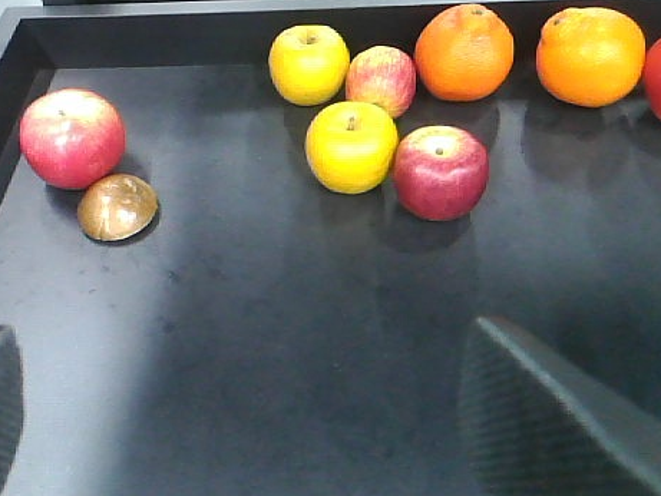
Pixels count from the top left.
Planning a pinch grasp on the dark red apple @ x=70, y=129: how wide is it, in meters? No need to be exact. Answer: 0.09 m
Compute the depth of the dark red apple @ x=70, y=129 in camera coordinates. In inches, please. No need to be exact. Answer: 24 in
